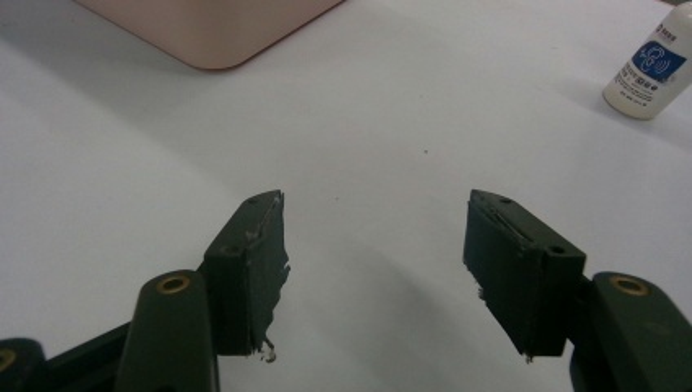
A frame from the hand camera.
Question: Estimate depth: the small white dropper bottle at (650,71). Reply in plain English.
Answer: It's about 181 mm away.

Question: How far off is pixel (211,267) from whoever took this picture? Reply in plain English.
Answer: Somewhere near 65 mm.

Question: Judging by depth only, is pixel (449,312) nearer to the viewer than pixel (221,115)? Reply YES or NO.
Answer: YES

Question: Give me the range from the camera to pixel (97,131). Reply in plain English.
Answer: Around 148 mm.

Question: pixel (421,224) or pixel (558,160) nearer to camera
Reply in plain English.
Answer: Pixel (421,224), by the look of it.

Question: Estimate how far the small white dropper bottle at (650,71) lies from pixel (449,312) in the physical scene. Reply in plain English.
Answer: It comes to 171 mm.

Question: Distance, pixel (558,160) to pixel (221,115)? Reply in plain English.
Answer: Roughly 162 mm in a straight line.

